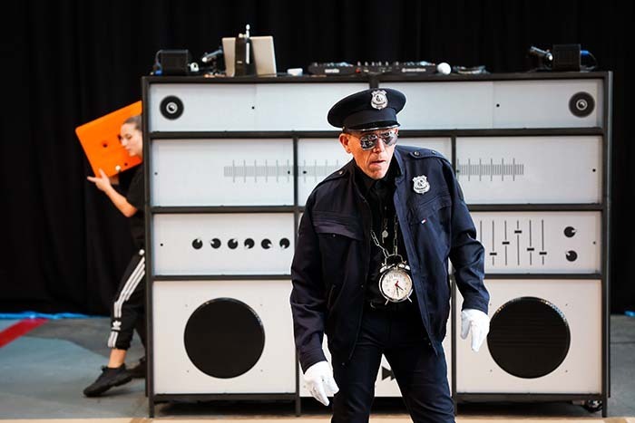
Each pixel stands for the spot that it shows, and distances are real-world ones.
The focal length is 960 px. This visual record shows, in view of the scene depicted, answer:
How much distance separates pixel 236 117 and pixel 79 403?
1732 mm

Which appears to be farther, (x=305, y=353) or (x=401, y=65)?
(x=401, y=65)

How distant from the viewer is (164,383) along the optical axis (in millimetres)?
4691

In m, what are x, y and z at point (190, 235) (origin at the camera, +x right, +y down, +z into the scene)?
(-0.62, 0.11, 4.64)

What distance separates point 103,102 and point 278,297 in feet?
10.7

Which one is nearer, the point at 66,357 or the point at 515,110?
the point at 515,110

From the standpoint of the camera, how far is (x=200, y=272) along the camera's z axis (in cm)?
465

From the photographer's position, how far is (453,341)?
4594 mm

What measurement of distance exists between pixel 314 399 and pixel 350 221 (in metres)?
2.12

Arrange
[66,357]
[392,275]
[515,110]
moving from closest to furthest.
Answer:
[392,275], [515,110], [66,357]

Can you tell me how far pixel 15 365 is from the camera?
19.5 feet

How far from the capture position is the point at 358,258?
115 inches

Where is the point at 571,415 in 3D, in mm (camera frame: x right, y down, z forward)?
(1246, 1003, 4707)

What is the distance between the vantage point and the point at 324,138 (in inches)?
180

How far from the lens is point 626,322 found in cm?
711

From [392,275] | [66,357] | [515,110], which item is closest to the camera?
[392,275]

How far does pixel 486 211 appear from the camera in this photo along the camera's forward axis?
456cm

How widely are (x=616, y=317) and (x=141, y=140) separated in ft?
13.4

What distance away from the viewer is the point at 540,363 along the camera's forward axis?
15.1 ft

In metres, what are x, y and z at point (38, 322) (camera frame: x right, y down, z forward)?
(-2.16, 0.86, 7.41)

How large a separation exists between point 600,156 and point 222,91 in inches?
71.7

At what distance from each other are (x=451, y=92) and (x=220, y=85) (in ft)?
3.61

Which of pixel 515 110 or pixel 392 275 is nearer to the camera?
pixel 392 275
